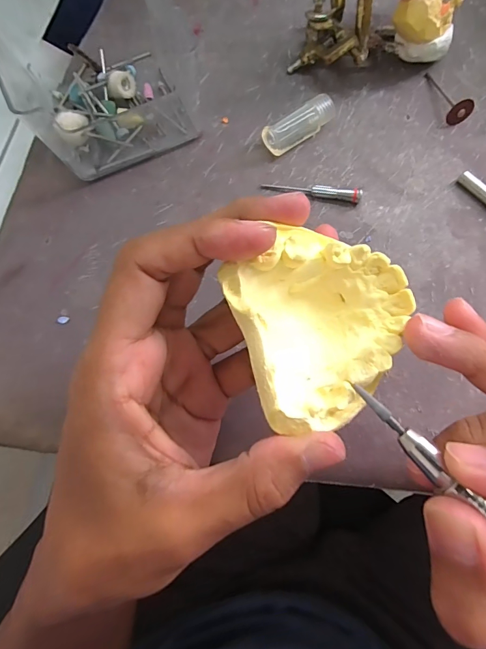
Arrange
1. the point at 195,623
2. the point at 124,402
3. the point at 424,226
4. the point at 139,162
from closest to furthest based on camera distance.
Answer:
1. the point at 124,402
2. the point at 424,226
3. the point at 139,162
4. the point at 195,623

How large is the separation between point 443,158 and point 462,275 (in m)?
0.08

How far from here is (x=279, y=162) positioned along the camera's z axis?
9.00 inches

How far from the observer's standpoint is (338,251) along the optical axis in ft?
0.41

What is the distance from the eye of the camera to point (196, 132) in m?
0.23

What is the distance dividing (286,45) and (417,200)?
15.3 centimetres

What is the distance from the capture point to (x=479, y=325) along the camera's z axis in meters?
0.13

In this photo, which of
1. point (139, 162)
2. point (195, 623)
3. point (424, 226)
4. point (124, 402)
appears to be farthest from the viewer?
point (195, 623)

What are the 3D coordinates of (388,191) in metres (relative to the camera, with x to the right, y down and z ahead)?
(0.090, -0.082, 0.219)

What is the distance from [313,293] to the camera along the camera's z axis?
134mm

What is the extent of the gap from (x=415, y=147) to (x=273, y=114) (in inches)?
3.77

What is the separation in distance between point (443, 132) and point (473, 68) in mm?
65

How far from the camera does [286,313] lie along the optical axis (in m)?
0.14

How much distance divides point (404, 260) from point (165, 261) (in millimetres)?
148

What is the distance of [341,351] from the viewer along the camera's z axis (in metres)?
0.13

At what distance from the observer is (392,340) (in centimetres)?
12.4

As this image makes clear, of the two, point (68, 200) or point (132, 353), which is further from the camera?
point (68, 200)

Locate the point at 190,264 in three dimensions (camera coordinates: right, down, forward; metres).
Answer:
(-0.016, -0.020, 0.119)

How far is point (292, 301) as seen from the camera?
0.14m

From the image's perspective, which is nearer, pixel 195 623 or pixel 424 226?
pixel 424 226

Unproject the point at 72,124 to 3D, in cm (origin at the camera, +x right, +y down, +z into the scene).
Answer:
(-10.1, -12.0, 22.0)

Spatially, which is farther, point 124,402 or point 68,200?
point 68,200
